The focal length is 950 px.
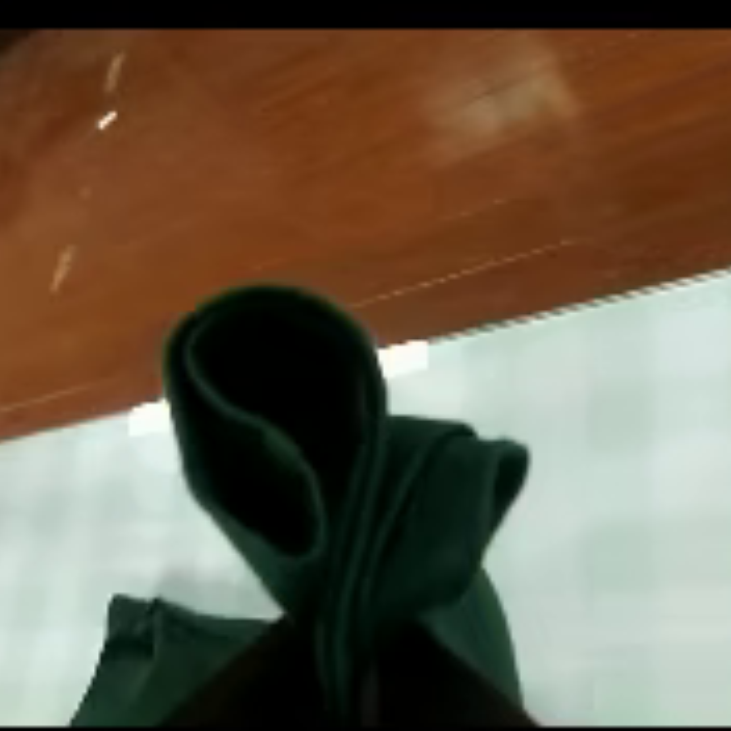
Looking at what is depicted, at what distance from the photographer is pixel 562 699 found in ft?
1.514

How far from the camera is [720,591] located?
17.37 inches

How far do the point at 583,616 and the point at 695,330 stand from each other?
0.157 m

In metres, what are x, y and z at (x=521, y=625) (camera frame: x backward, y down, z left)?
(-0.485, 0.134, -0.080)

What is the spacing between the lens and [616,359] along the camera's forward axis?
512 millimetres

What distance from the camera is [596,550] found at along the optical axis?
47.7cm

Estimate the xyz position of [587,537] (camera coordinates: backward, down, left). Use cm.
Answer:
(-48.1, 8.7, -11.2)

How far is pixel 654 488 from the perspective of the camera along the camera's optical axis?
0.473 m

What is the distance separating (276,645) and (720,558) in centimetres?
34.2

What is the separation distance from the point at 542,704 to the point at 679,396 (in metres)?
0.168

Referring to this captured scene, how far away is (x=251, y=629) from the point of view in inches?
22.72

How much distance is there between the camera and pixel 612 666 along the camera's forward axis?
455 mm

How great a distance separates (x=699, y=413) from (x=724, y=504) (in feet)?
0.156

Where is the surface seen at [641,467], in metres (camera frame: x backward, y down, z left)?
(-0.480, 0.051, -0.138)

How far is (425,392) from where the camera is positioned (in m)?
0.555

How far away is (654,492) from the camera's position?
47.2 centimetres

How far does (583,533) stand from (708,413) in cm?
8.5

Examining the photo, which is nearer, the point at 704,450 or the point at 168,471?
the point at 704,450

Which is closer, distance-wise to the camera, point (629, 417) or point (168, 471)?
point (629, 417)

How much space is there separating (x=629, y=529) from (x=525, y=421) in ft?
0.273
